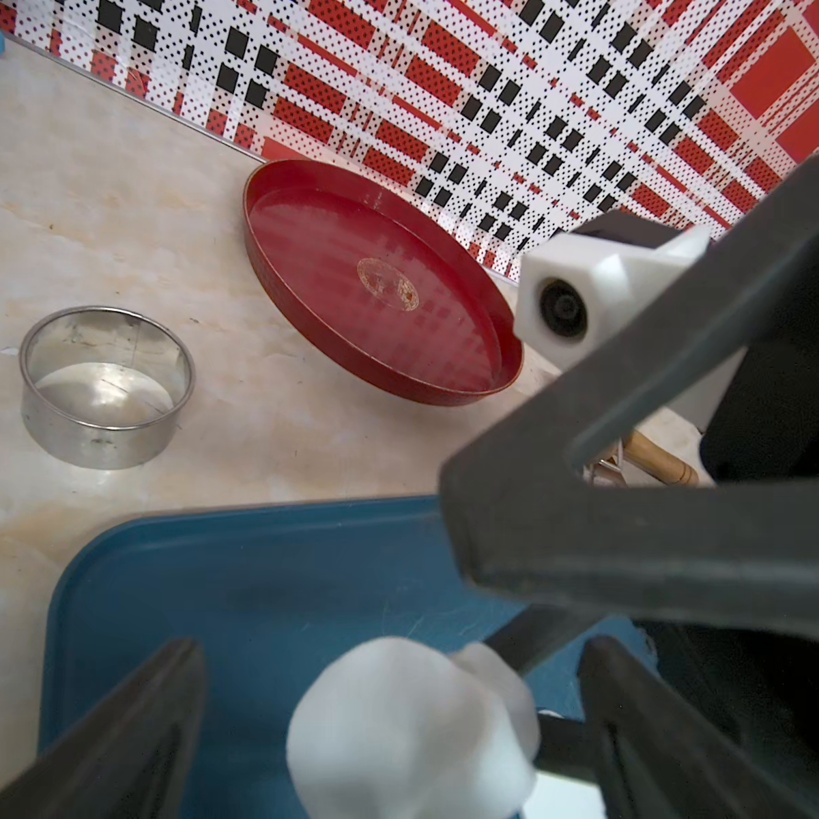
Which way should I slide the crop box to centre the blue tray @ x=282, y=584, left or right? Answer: Left.
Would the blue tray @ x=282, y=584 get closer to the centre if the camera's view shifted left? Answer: Yes.
